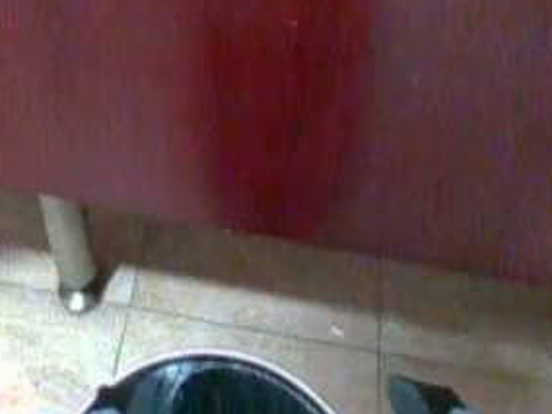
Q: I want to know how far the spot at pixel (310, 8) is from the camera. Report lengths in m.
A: The spot at pixel (310, 8) sits about 0.443 metres away.
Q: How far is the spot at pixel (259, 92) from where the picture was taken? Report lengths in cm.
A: 49.1 centimetres, roughly.
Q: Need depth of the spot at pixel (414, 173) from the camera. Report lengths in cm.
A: The spot at pixel (414, 173) sits about 52.8 centimetres away.
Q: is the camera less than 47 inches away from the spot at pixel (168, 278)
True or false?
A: true
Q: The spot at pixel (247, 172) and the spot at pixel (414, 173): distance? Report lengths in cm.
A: 13.9 centimetres
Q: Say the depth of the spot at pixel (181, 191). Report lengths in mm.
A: Roughly 571 millimetres from the viewpoint.
